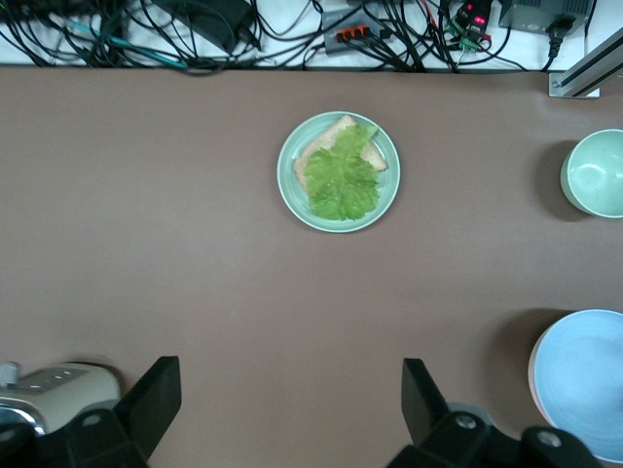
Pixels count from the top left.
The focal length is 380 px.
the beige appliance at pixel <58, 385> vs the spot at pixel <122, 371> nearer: The beige appliance at pixel <58, 385>.
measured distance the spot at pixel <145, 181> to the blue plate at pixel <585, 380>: 78.3 cm.
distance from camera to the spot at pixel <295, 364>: 62.0 cm.
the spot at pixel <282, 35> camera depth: 65.3 cm.
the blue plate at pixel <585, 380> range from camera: 57.9 cm.
